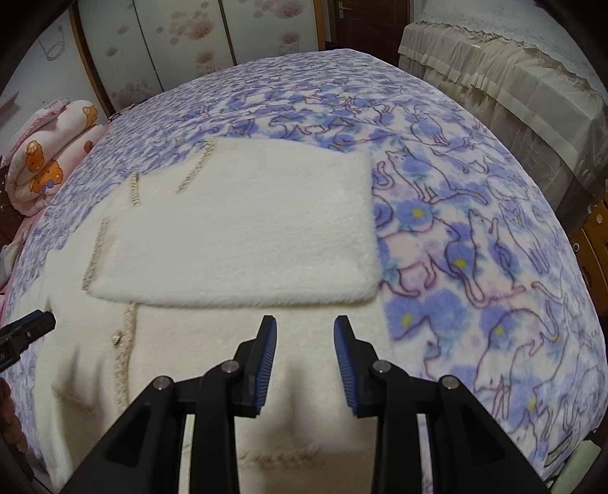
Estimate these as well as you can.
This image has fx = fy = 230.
Prompt: How far is pixel (289, 215) from me, looking through this camera? Roughly is fine.
Response: 24 cm

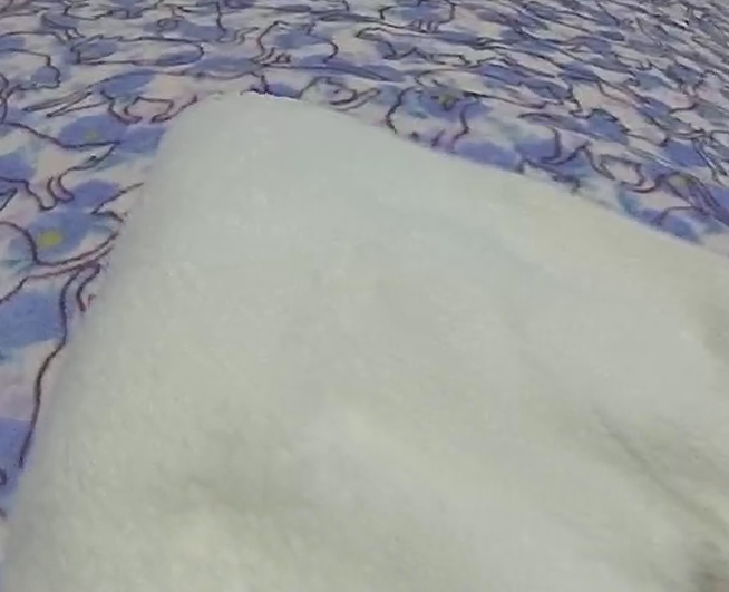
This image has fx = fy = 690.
Prompt: How far is pixel (220, 440) from me, looking through this camera? Roughly is fine.
Response: 19 cm

